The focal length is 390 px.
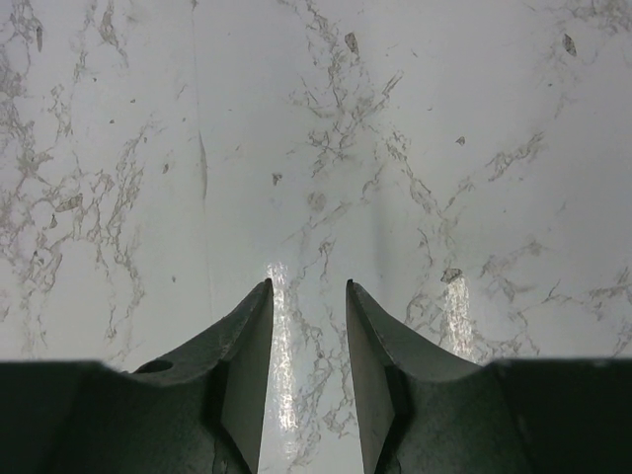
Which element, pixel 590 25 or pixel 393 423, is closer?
pixel 393 423

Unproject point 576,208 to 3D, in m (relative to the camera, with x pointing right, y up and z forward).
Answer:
(0.152, 0.017, 0.221)

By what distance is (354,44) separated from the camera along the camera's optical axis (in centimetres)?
25.0

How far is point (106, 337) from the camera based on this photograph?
0.936 feet

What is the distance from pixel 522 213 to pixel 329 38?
0.545 feet

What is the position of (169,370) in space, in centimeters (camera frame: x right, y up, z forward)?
(-2.6, -2.4, 7.0)

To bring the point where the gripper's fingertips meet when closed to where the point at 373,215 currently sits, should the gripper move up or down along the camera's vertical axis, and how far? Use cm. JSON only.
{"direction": "up", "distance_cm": 3.5}

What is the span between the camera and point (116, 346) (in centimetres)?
28.3

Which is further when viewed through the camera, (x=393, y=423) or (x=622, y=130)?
(x=622, y=130)

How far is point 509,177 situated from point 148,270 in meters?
0.249

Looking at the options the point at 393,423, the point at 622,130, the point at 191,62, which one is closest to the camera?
the point at 393,423

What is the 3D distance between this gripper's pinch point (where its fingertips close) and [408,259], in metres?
0.110

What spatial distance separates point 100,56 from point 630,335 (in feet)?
1.310

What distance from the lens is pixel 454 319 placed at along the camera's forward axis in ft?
0.766

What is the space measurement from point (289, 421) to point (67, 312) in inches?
7.42

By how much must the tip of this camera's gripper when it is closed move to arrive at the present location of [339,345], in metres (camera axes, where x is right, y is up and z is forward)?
(0.018, -0.048, 0.099)

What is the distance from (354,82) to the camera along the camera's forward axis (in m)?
0.250

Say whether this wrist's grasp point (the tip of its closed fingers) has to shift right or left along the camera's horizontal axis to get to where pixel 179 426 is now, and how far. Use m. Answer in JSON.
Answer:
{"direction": "left", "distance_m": 0.017}

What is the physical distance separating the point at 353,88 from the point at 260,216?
104mm

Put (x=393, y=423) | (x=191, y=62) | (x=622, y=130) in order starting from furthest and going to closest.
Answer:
(x=191, y=62) > (x=622, y=130) > (x=393, y=423)

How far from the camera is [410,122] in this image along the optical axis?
0.793 feet

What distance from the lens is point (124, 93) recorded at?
11.27 inches

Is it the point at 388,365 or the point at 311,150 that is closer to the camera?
the point at 388,365

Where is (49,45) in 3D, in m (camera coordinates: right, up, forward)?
(-0.209, 0.152, 0.302)

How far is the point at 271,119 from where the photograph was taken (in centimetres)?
26.1

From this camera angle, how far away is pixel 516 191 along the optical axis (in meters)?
0.228

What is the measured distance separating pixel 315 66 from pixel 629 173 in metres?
0.198
